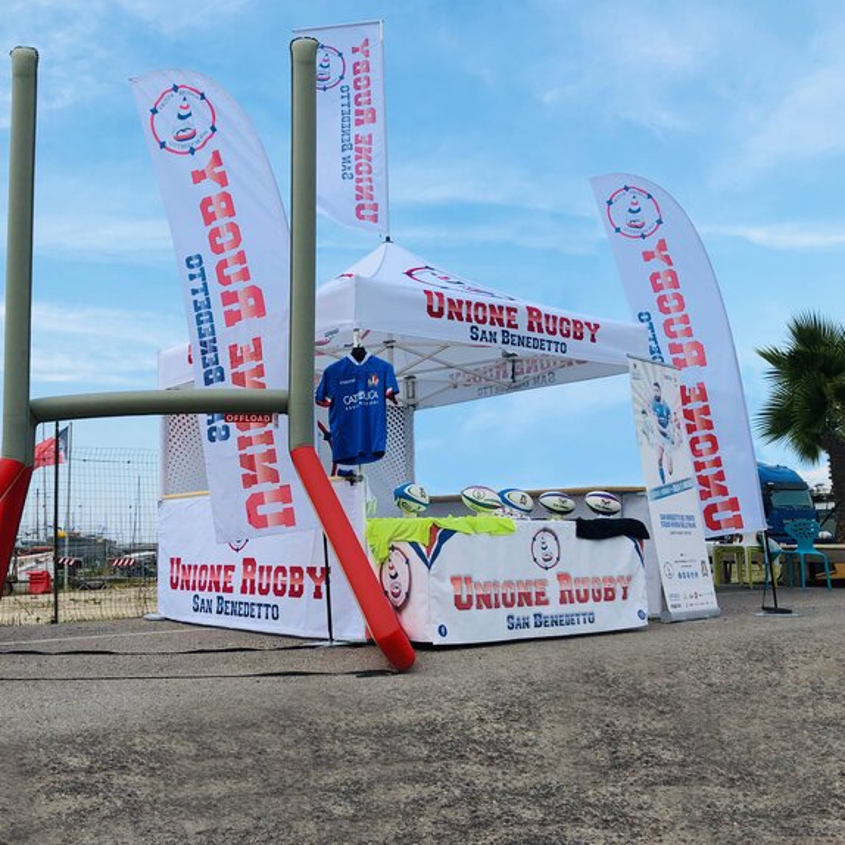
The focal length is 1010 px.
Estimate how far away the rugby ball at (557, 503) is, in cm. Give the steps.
Edge pixels: (538, 497), (575, 508)
Actual size ≈ 32.9 cm
Size in the image = √((575 - 538)² + (508 - 497)²) = 39 px
Distance from the camera = focal length · actual size / size in the image = 1010 · 32.9 / 39 = 852.0 cm
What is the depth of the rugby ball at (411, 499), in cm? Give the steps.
Edge pixels: (393, 499), (429, 499)
Actual size ≈ 29.3 cm
Size in the image = 429 - 393 = 36 px
Distance from the camera = focal length · actual size / size in the image = 1010 · 29.3 / 36 = 822.0 cm
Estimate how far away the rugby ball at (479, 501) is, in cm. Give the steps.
Edge pixels: (461, 499), (501, 500)
Actual size ≈ 32.8 cm
Size in the image = √((501 - 461)² + (500 - 499)²) = 40 px
Distance from the camera = focal length · actual size / size in the image = 1010 · 32.8 / 40 = 828.2 cm
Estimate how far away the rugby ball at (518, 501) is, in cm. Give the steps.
Edge pixels: (501, 501), (533, 501)
Actual size ≈ 26.3 cm
Size in the image = 533 - 501 = 32 px
Distance from the camera = focal length · actual size / size in the image = 1010 · 26.3 / 32 = 830.1 cm
